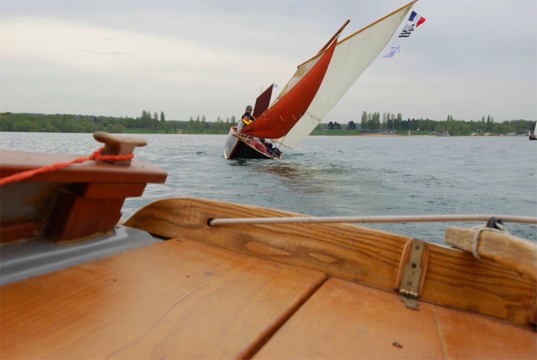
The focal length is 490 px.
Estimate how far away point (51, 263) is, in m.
0.632
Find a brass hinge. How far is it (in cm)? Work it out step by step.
Position in the image: (411, 272)
Endpoints: (407, 307), (416, 239)
Size in the image = sqrt((416 - 407)^2 + (307 - 239)^2) = 69 px
Physical size ≈ 8.8 cm
Depth = focal length * physical size / size in the image = 490 * 8.8 / 69 = 62.5 cm
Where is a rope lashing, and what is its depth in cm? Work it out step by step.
Position in the image: (486, 228)
Endpoints: (471, 250), (502, 218)
Size in the image = sqrt((502 - 471)^2 + (250 - 218)^2) = 45 px
Physical size ≈ 5.1 cm
Depth = focal length * physical size / size in the image = 490 * 5.1 / 45 = 55.5 cm
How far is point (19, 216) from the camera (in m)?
0.655
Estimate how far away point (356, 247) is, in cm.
66.4
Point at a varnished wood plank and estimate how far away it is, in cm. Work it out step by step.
Position in the image: (356, 326)
Endpoints: (270, 338), (435, 325)
Size in the image = sqrt((435 - 270)^2 + (338 - 325)^2) = 166 px
Physical size ≈ 18.1 cm
Depth = focal length * physical size / size in the image = 490 * 18.1 / 166 = 53.4 cm
